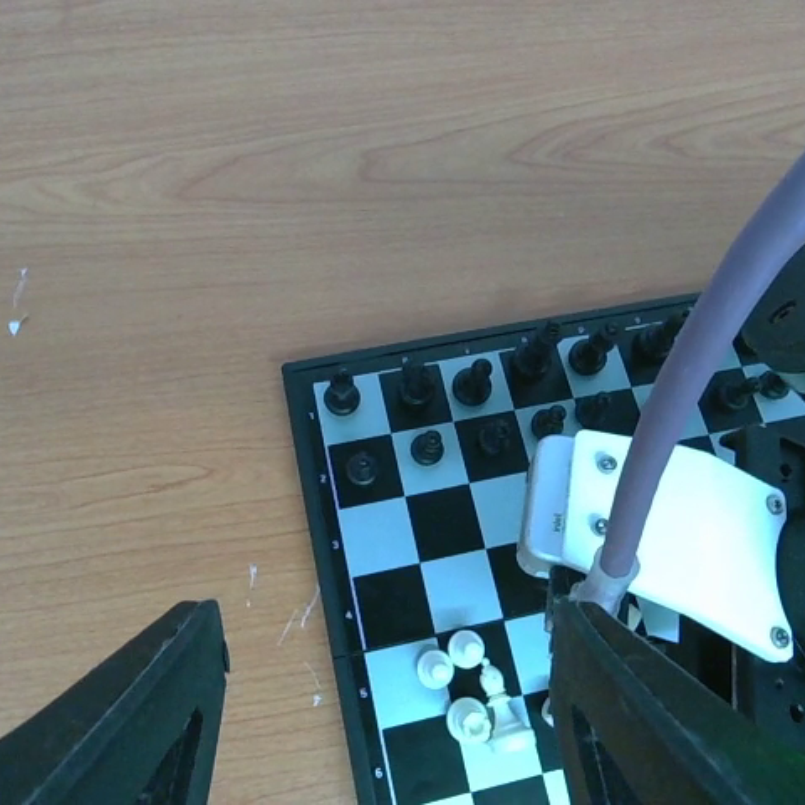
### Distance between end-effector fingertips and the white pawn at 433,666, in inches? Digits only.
8.0

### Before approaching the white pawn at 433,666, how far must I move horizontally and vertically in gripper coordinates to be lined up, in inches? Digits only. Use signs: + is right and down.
[+0.8, +5.9]

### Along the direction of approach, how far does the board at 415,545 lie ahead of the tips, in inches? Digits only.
7.0

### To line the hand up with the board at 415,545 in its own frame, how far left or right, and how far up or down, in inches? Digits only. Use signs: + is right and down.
[+0.5, +4.5]

